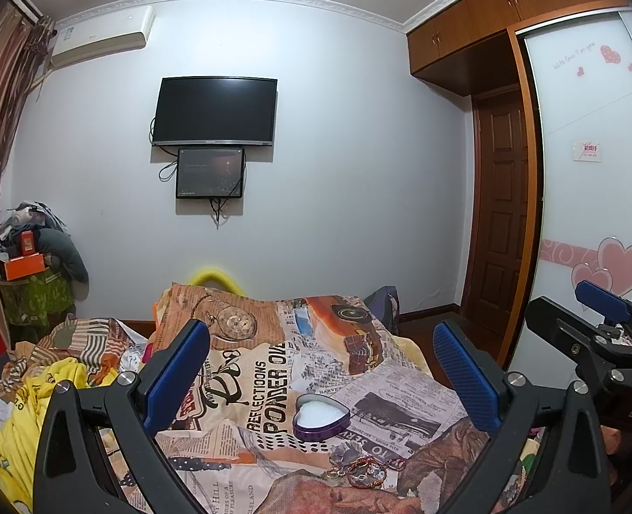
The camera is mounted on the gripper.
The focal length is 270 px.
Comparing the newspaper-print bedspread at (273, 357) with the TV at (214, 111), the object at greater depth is the TV.
